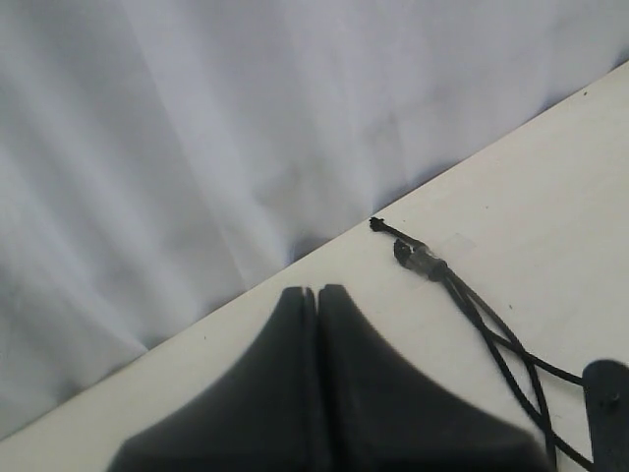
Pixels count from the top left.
Operator: Looking at this photo, is point column 267, row 350 or point column 292, row 282 farther from where the picture was taken? Answer in JSON.
Robot: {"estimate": "point column 292, row 282"}
Operator: Say whether point column 150, row 54 sits closer to the lens than point column 247, row 149 does. Answer in JSON.
Robot: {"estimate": true}
Operator: Estimate depth: point column 214, row 95. I need it in mm. Answer in JSON.
Robot: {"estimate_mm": 458}
Operator: Would you say point column 351, row 48 sits under 1100mm away from the camera? Answer in JSON.
Robot: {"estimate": true}
Operator: What's the distance between point column 150, row 54 and point column 351, row 48 (mm)? Answer in JSON.
Robot: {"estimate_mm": 205}
